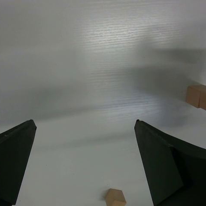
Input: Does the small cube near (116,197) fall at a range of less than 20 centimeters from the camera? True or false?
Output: false
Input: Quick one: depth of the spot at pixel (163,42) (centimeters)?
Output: 26 centimeters
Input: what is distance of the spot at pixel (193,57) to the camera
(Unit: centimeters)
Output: 28 centimeters
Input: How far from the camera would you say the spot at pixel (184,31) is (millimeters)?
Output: 260 millimeters
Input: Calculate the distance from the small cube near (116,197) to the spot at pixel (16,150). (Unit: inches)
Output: 11 inches
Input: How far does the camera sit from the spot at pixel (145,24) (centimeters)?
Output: 24 centimeters
